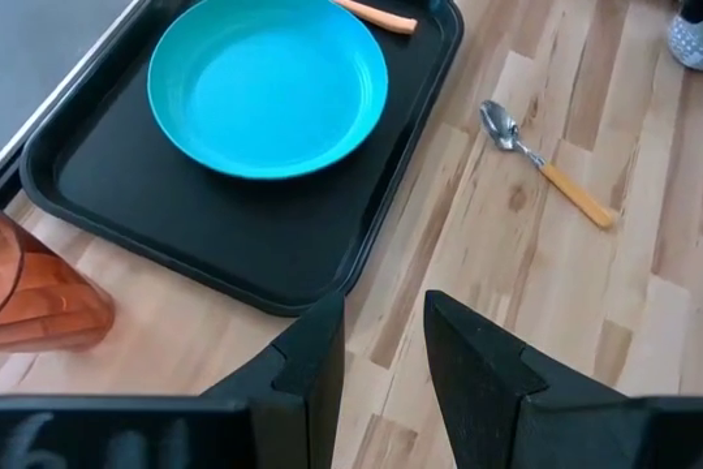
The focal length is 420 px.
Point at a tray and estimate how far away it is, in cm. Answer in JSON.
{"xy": [268, 240], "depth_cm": 42.4}
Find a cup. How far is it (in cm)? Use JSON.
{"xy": [17, 304], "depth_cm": 24.4}
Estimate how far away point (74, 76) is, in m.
0.456
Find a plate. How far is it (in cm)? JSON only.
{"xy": [268, 82], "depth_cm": 48.3}
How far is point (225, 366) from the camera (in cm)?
38.1
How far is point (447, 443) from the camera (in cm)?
37.3
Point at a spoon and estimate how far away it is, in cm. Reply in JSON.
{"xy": [497, 121], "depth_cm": 48.9}
